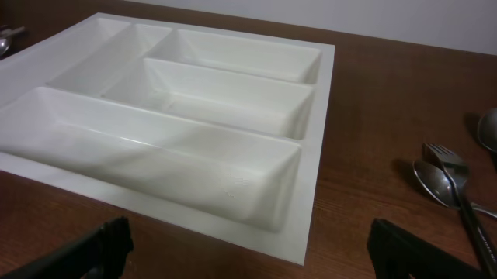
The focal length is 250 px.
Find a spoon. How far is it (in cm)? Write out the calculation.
Location: (487, 123)
Endpoints: (486, 113), (486, 147)
Apparent size = 147 − 113 = 34 px
Real size ≈ 4.3 cm
Depth = focal length × real size ÷ apparent size = 250 × 4.3 ÷ 34 = 31.6 cm
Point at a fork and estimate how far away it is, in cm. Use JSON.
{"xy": [453, 165], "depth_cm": 25.1}
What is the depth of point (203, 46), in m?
0.43
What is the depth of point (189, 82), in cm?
35.9
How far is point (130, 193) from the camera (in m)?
0.20
